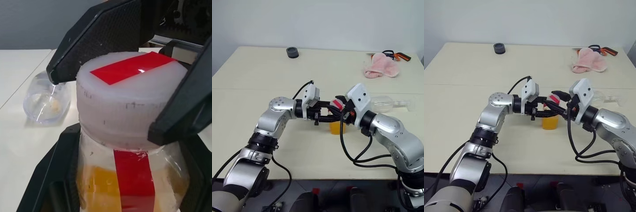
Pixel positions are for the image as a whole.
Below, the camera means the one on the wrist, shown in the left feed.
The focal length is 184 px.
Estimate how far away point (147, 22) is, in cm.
8.8
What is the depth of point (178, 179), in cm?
6.4
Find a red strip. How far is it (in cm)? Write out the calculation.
Location: (133, 180)
Edges: (118, 188), (153, 183)
Size in the image = √((153 - 118)² + (188 - 183)²) = 35 px
True size ≈ 1.2 cm
Distance = focal length · true size / size in the image = 184 · 1.2 / 35 = 6.3 cm
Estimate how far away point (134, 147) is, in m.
0.060
